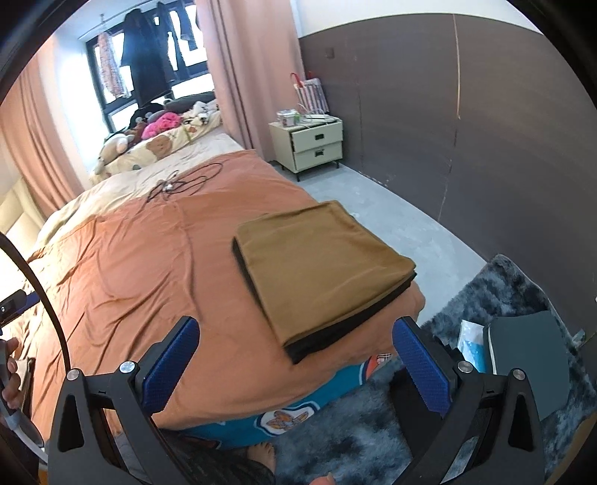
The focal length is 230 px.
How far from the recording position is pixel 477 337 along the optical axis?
2.207ft
